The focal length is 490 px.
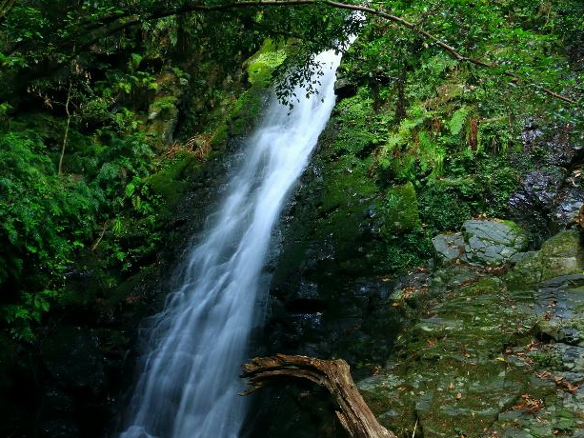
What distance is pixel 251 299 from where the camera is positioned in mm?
8542

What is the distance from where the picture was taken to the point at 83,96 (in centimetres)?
1106

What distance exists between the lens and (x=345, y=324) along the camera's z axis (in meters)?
7.08

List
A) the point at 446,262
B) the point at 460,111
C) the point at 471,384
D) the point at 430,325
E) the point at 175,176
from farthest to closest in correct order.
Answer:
the point at 175,176
the point at 460,111
the point at 446,262
the point at 430,325
the point at 471,384

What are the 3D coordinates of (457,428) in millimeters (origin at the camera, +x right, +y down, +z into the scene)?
(1549, 1974, 4718)

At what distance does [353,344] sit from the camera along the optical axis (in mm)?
6751

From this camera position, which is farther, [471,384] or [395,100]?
[395,100]

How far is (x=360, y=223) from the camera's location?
8401 millimetres

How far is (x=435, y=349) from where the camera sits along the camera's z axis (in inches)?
225

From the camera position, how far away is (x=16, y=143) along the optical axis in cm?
875

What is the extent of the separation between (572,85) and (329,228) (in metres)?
4.31

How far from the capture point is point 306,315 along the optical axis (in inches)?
294

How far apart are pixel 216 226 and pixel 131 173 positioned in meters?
2.72

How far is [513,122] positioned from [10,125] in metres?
9.70

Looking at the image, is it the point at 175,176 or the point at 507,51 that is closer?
the point at 507,51

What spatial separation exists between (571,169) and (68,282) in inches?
354

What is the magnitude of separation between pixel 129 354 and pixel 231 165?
528 centimetres

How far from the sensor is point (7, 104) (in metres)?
9.13

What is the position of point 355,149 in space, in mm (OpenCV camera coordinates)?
(1212, -1329, 9763)

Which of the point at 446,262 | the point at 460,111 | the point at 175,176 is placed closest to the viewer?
the point at 446,262

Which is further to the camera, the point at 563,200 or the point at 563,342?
the point at 563,200

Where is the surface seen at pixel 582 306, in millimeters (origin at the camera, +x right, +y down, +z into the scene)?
(3218, 984, 5797)

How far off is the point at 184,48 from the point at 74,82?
3.65m
